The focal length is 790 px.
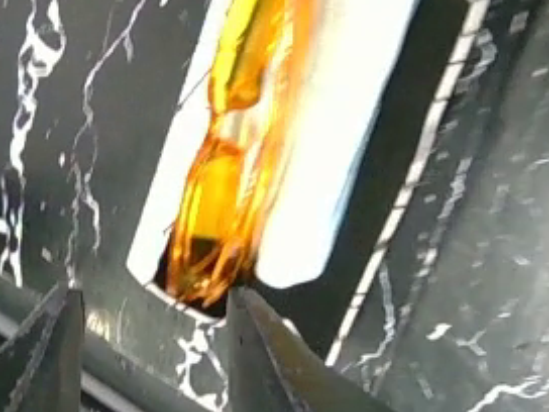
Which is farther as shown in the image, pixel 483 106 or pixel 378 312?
pixel 378 312

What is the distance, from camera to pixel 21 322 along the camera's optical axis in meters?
0.087

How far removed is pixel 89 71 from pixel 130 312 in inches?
4.92

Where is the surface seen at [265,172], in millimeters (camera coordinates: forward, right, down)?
(317, -4, -14)

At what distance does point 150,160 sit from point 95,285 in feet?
0.278

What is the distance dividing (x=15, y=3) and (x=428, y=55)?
207 mm

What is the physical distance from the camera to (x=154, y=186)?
371 mm

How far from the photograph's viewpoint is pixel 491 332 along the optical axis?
319 mm

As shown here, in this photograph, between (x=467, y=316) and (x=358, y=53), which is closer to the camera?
(x=358, y=53)

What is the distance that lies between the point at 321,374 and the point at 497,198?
23.8 cm

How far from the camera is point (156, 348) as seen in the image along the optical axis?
406 millimetres

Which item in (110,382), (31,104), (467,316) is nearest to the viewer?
(467,316)

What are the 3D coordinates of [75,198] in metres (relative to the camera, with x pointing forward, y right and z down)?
(0.398, -0.102, -0.003)

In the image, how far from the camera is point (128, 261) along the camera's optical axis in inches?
15.53

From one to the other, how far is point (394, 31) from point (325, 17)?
2.5 cm

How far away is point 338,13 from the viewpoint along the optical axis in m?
0.291

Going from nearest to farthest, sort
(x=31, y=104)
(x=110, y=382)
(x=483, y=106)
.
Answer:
(x=483, y=106)
(x=31, y=104)
(x=110, y=382)

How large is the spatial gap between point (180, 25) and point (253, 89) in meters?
0.060

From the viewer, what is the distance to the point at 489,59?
0.283 metres

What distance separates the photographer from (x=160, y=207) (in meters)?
0.372

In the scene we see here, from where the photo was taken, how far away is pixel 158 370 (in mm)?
410

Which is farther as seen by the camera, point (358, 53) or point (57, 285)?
point (358, 53)

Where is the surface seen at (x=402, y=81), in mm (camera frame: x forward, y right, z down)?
(298, 47, -46)
